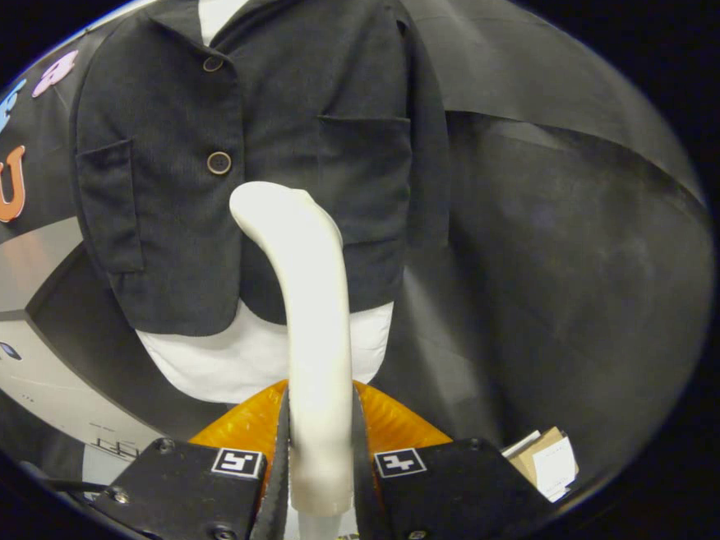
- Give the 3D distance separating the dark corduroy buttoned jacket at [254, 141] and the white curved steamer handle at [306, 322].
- 161 mm.
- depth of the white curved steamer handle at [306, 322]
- 118 mm.
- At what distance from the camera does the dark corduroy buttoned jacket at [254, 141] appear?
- 169 mm.
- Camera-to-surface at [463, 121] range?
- 402 mm.
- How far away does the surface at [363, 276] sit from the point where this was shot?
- 266 mm.
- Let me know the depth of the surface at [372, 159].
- 203 mm.
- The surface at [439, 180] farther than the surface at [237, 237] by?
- 32 mm.
